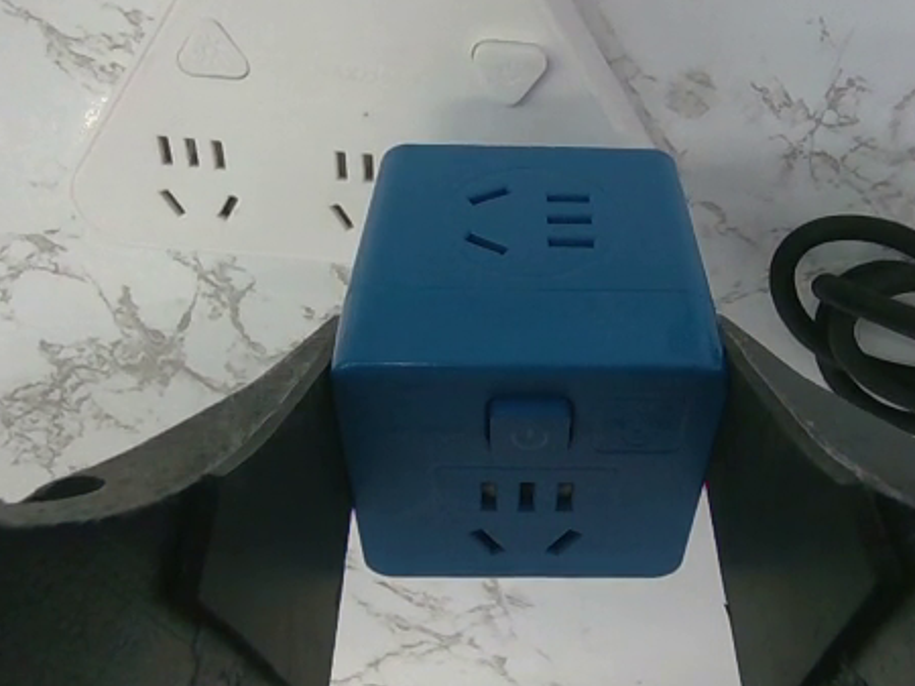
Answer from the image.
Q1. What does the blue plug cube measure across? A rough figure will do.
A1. Somewhere near 58mm.

